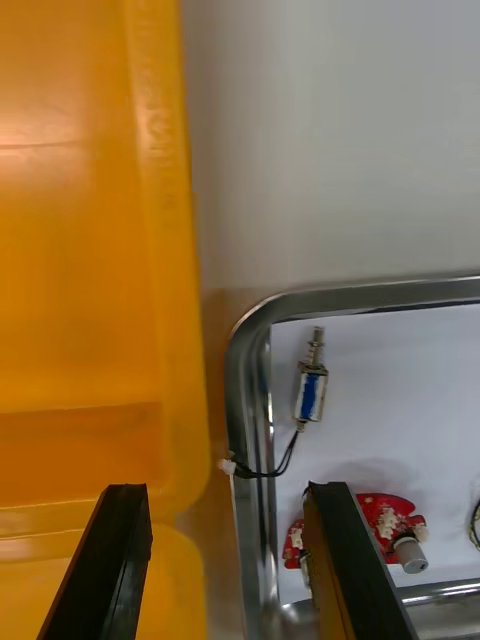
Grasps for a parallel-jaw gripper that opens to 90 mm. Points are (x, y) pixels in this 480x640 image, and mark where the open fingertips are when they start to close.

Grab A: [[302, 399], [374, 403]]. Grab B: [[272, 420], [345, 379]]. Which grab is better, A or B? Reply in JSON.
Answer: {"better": "B", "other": "finger_hits_object"}

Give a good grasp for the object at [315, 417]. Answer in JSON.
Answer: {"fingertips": [[274, 380], [339, 385]]}

